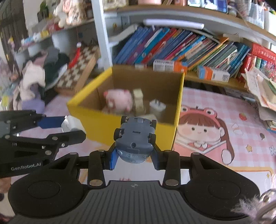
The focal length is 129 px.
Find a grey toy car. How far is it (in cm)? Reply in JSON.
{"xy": [135, 136], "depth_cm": 11.5}
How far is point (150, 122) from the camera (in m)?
0.13
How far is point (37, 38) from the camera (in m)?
0.62
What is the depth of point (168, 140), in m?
0.21
